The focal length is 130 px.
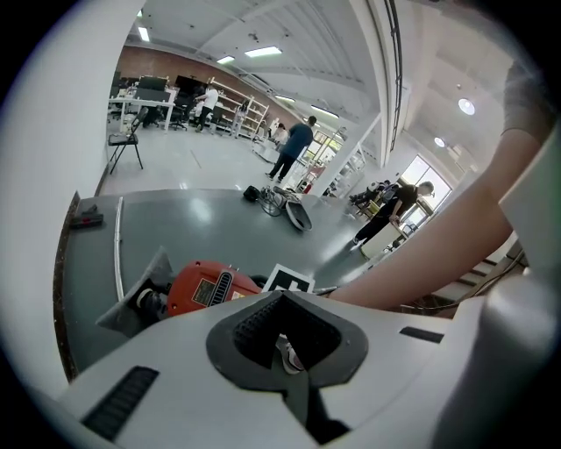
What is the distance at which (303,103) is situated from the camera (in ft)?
13.541

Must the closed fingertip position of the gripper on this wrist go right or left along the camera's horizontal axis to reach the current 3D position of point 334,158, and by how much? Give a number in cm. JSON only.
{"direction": "right", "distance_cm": 120.1}

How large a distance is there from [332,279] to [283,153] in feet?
8.983

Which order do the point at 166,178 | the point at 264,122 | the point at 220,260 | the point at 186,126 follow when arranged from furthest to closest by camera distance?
the point at 264,122
the point at 186,126
the point at 166,178
the point at 220,260

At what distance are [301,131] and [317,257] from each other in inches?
101.77

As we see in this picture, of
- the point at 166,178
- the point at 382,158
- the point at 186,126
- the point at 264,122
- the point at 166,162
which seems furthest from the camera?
the point at 264,122

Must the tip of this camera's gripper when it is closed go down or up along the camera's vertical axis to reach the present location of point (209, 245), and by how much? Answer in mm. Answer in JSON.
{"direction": "down", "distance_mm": 81}

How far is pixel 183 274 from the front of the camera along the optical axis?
0.284 meters

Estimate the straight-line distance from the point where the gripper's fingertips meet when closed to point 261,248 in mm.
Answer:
967

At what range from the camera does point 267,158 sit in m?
4.239

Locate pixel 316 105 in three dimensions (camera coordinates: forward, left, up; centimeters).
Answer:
(365.8, -127.1, 426.8)

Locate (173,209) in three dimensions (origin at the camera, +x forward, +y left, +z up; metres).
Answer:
(0.847, 0.814, 0.128)

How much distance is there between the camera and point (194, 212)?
94.0 cm

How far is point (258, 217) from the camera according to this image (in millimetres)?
1335

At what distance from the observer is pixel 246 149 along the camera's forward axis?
4420 mm

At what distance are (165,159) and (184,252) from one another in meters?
2.076

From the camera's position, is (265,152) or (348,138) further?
(265,152)

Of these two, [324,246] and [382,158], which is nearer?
[324,246]

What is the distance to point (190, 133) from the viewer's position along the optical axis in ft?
9.980

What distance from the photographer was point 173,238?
70.9cm

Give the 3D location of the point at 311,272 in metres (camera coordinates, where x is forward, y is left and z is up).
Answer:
(1.155, -0.287, -0.423)

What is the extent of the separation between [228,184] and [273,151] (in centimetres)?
290.1

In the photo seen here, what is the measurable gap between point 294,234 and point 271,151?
3.796 metres

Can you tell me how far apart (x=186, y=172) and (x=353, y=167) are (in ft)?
13.369

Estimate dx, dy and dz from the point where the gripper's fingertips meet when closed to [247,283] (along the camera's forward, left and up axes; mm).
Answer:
(242, 100, -110)

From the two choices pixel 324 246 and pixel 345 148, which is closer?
pixel 324 246

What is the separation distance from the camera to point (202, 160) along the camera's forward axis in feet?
7.307
